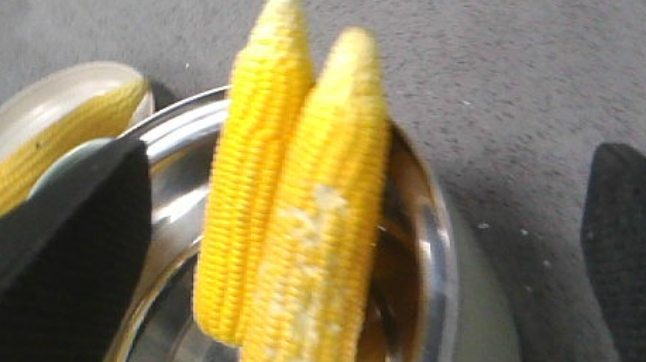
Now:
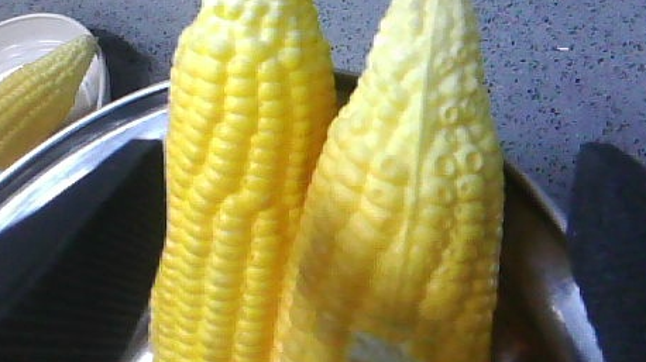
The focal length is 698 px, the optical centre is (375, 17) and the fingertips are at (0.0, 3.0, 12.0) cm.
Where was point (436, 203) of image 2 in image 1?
[354, 125]
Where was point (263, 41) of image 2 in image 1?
[281, 56]
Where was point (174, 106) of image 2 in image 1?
[235, 86]
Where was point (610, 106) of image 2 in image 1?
[489, 138]
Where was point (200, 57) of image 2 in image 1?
[250, 62]
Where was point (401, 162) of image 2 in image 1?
[340, 107]
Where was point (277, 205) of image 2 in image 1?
[281, 138]
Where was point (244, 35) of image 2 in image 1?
[272, 53]
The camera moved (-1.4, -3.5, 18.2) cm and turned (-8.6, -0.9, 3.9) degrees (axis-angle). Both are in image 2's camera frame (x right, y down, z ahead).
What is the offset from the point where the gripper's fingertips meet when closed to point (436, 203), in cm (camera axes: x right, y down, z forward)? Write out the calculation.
In image 1: (354, 125)
Lens distortion: small
Without the rotation = (354, 125) rotated by (8.6, 0.9, -3.9) degrees = (369, 20)
Shift in y = 20 − 203 = -183 px
Pixels from centre = 20 − 17 = 3 px
Depth = (focal length × move down − pixels from centre × move ahead) ÷ shift = (698 × (-3.5) − 3 × 18.2) ÷ (-183) = (-2443 − 54.6) ÷ (-183) = -2497.6 ÷ (-183) = 13.6 cm
Right of the camera = (x − centre x) × depth ÷ focal length = (436 − 375) × 13.6 ÷ 698 = 1.2 cm
Down from the camera = (y − centre y) × depth ÷ focal length = (203 − 17) × 13.6 ÷ 698 = 3.6 cm
From the fingertips = (right, down, depth) − fingertips = (1.2, 3.6, 13.6) − (0.0, 3.0, 12.0) = (1.2, 0.6, 1.6) cm
Between the fingers? maybe
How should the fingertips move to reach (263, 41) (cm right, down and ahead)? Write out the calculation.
In image 1: (281, 56)
Lens distortion: small
Without the rotation = (281, 56) rotated by (8.6, 0.9, -3.9) degrees = (291, -43)
Shift in y = -43 − 41 = -84 px
Pixels from centre = -43 − 17 = -60 px
Depth = (focal length × move down − pixels from centre × move ahead) ÷ shift = (698 × (-3.5) − (-60) × 18.2) ÷ (-84) = (-2443 − (-1092)) ÷ (-84) = -1351 ÷ (-84) = 16.1 cm
Right of the camera = (x − centre x) × depth ÷ focal length = (263 − 375) × 16.1 ÷ 698 = -2.6 cm
Down from the camera = (y − centre y) × depth ÷ focal length = (41 − 17) × 16.1 ÷ 698 = 0.6 cm
From the fingertips = (right, down, depth) − fingertips = (-2.6, 0.6, 16.1) − (0.0, 3.0, 12.0) = (-2.6, -2.4, 4.1) cm
Between the fingers? no
